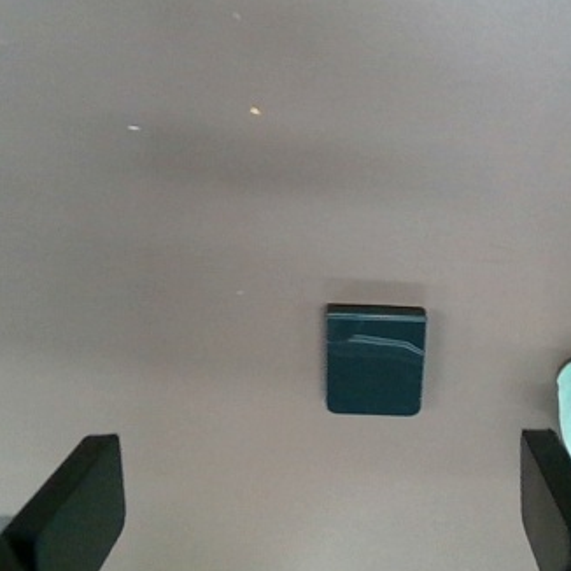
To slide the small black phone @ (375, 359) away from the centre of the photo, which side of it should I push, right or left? left
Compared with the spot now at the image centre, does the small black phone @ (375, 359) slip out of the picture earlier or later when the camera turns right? later
